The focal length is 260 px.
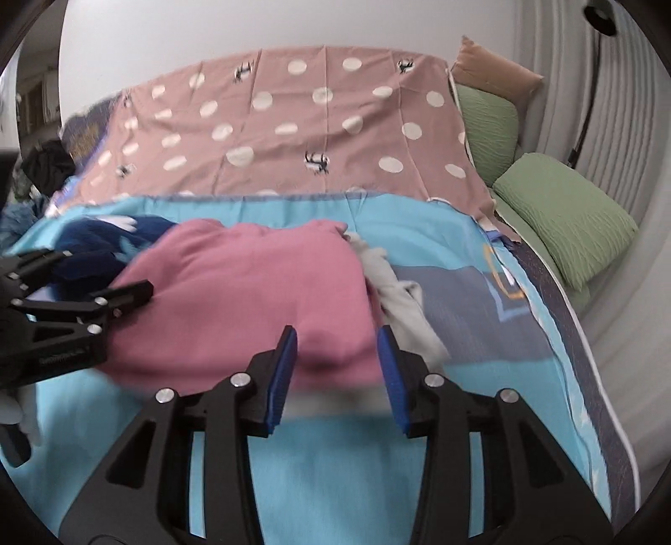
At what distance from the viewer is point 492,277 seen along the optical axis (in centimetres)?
31.6

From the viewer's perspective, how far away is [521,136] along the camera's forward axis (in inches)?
32.92

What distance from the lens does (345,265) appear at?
0.527 ft

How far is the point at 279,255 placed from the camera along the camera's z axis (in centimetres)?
17.6

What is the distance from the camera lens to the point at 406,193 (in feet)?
1.887

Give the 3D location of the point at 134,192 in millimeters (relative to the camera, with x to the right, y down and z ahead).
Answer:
(-510, -187, 485)

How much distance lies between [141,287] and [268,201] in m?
0.407

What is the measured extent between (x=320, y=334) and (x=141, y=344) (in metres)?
0.110

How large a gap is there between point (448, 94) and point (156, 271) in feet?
3.308

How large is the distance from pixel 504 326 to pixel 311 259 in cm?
23.2

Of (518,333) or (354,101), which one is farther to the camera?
(354,101)

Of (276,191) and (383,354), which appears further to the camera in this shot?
(276,191)

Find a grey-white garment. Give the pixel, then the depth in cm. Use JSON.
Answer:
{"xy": [399, 294], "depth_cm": 15.5}

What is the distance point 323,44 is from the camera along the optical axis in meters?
0.717

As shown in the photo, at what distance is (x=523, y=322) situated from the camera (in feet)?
0.835

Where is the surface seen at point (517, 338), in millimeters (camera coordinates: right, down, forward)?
(205, 83, 230)

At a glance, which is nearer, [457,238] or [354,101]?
[457,238]

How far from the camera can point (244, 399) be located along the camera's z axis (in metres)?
0.068
